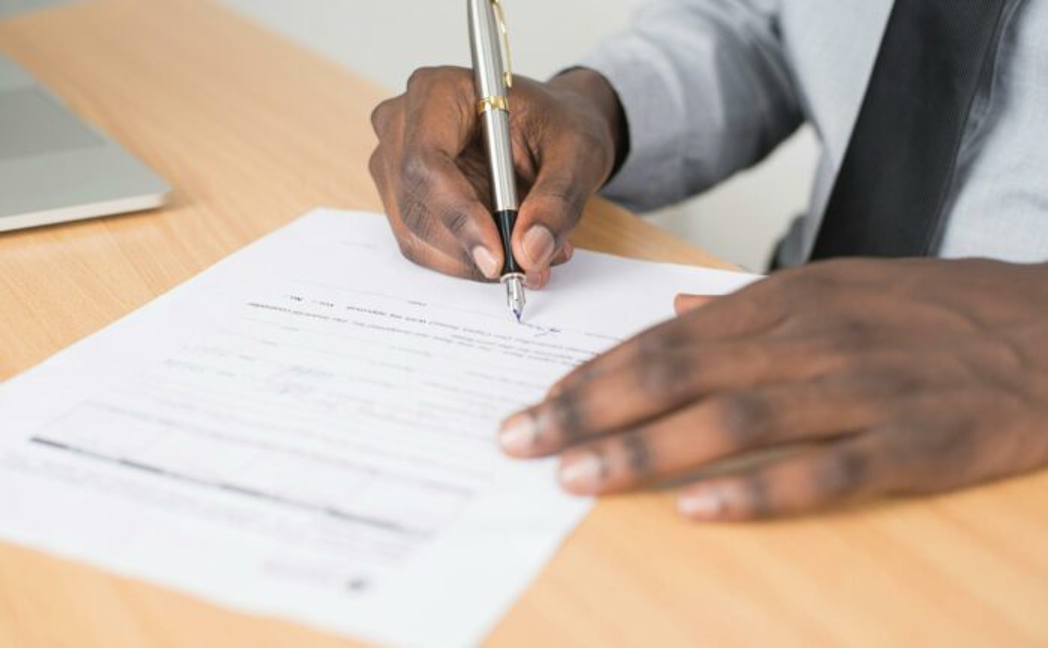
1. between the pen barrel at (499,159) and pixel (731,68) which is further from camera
pixel (731,68)
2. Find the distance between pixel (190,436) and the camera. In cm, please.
53.8
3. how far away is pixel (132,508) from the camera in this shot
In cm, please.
51.0
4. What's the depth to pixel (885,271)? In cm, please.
56.1
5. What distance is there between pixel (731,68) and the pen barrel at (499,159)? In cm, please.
25.4
